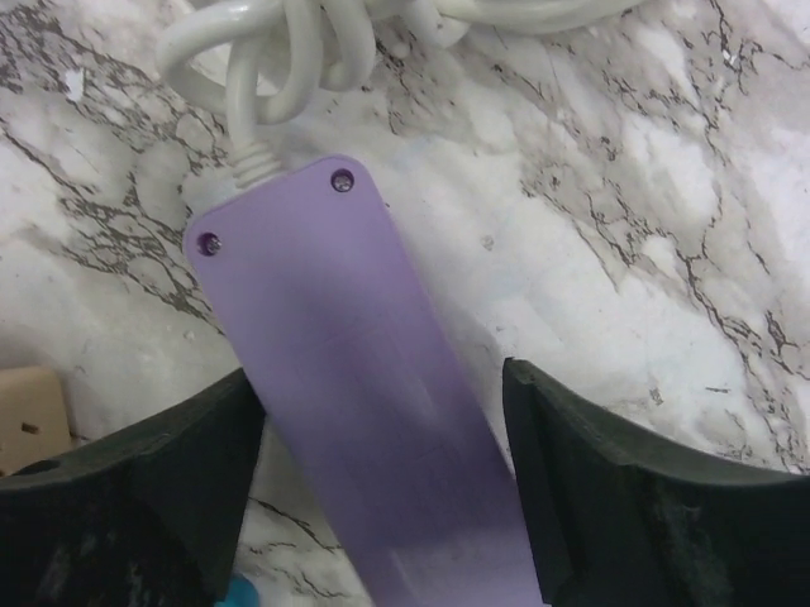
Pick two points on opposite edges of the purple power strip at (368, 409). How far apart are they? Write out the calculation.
True size ≈ 4.8 cm
Edges: (288, 448), (461, 366)
Size in pixels = √((461 - 288)² + (448 - 366)²) = 191 px
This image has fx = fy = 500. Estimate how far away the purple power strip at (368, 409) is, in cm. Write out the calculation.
Distance from the camera = focal length × true size / size in pixels = 500 × 4.8 / 191 = 12.6 cm
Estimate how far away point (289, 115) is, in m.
0.129
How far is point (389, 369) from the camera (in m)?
0.125
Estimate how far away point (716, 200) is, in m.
0.166
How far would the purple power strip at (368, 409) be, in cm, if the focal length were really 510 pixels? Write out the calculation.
Distance from the camera = focal length × true size / size in pixels = 510 × 4.8 / 191 = 12.8 cm
